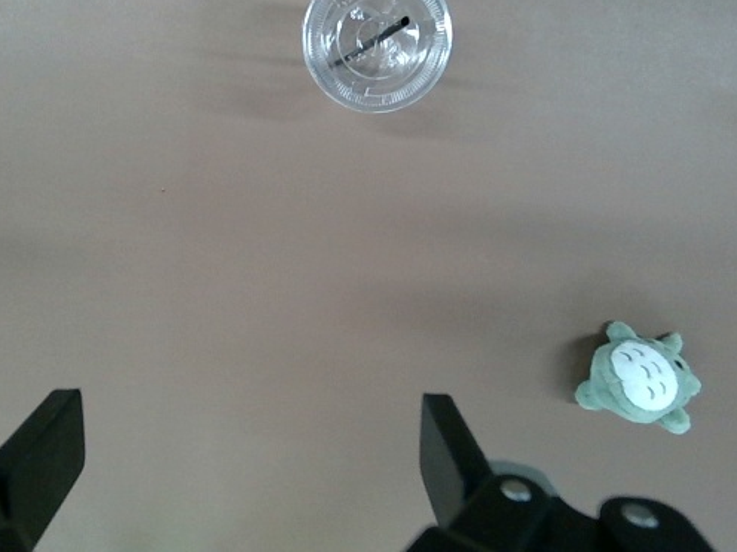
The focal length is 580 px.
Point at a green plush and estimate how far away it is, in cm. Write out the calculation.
Position in the image: (641, 380)
Edges: (592, 360), (698, 390)
Apparent size = sqrt((698 - 592)^2 + (390 - 360)^2) = 110 px
Physical size ≈ 10.4 cm
Depth = focal length * physical size / apparent size = 580 * 10.4 / 110 = 54.8 cm
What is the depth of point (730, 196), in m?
0.538
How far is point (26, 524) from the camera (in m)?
0.118
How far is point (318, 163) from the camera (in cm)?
53.5
